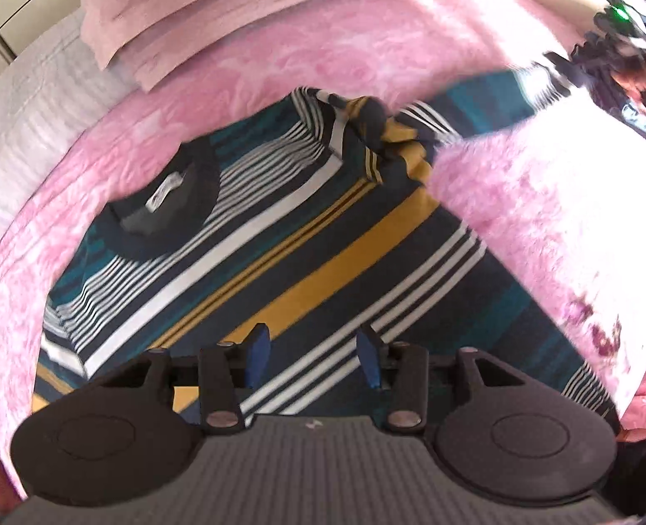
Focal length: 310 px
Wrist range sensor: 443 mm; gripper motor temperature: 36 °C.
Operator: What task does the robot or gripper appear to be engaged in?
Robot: It appears to be handling or folding a garment laid out on a bed.
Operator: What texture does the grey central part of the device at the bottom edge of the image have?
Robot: It has a ribbed texture made up of fine parallel ridges.
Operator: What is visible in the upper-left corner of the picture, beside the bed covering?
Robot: Pillows or folded fabrics in pale grey and pink are visible there.
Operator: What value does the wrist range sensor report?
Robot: The wrist range sensor reports 443 mm.
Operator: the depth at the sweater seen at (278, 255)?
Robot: 27 cm.
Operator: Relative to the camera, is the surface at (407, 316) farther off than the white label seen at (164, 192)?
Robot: Nope.
